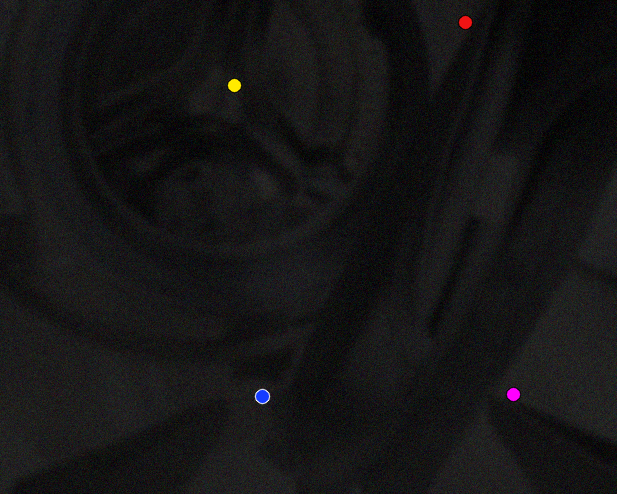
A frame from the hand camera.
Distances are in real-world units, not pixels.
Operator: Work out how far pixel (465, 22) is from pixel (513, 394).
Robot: About 0.804 metres.
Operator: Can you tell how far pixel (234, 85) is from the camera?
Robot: About 0.404 metres.
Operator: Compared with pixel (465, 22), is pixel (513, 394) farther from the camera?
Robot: Yes.
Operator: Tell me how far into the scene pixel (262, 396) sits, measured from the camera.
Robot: About 0.336 metres.
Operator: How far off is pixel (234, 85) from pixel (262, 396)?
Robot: About 0.453 metres.
